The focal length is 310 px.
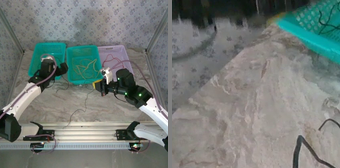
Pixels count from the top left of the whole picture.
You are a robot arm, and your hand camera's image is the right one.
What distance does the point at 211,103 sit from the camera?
2.250ft

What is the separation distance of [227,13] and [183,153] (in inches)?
16.46

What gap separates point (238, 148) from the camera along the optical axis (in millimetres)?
559

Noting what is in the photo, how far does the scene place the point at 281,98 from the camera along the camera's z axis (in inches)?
23.19

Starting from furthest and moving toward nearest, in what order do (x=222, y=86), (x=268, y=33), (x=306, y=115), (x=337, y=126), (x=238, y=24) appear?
(x=268, y=33), (x=222, y=86), (x=306, y=115), (x=337, y=126), (x=238, y=24)

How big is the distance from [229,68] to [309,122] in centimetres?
28.7

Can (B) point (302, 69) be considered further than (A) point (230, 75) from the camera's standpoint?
No

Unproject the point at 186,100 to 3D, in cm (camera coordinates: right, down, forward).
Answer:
(-17.4, 4.3, 81.0)

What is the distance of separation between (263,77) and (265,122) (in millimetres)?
122

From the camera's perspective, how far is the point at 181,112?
2.361ft

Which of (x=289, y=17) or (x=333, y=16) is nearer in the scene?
(x=289, y=17)

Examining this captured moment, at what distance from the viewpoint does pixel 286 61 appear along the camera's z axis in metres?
0.651

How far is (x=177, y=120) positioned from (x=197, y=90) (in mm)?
83

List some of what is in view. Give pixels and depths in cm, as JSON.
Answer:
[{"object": "worktop", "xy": [236, 129], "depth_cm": 59.5}]

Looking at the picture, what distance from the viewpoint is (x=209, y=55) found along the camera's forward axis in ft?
2.609

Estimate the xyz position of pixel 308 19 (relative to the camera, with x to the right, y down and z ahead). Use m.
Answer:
(0.105, -0.127, 0.629)

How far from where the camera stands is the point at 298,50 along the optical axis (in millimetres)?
656

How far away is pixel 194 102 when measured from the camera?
72.2 centimetres
